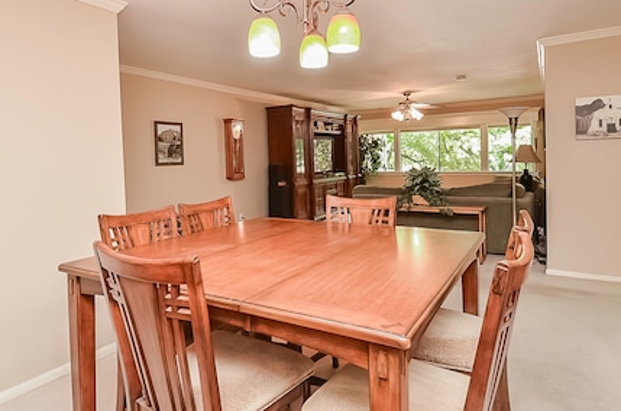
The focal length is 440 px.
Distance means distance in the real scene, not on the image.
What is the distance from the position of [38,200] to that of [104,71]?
36.2 inches

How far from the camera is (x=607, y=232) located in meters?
4.13

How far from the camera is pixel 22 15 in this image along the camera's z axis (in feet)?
7.51

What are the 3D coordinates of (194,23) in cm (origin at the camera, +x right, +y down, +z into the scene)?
(-90, -141, 331)

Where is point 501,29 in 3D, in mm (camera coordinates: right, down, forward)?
(1618, -1500, 3744)

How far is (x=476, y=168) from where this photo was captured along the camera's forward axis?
9.02 meters

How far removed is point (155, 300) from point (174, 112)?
4746mm

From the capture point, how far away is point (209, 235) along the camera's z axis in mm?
2253

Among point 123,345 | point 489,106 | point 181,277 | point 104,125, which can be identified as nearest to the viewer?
point 181,277

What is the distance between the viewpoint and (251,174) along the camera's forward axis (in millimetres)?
6832

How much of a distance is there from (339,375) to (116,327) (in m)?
0.70

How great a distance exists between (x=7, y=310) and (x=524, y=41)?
180 inches

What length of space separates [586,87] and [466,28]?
4.31 ft

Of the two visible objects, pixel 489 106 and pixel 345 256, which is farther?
pixel 489 106

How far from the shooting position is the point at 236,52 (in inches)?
167

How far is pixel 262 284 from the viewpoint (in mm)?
1383

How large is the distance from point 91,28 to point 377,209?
2.10 meters

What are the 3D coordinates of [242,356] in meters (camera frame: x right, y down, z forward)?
(-0.23, 0.51, 1.52)

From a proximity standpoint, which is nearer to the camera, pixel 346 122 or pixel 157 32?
pixel 157 32

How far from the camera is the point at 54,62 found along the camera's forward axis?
245 cm

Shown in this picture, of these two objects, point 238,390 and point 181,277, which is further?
point 238,390

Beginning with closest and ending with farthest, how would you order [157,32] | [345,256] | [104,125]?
[345,256], [104,125], [157,32]

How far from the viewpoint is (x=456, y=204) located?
17.2ft
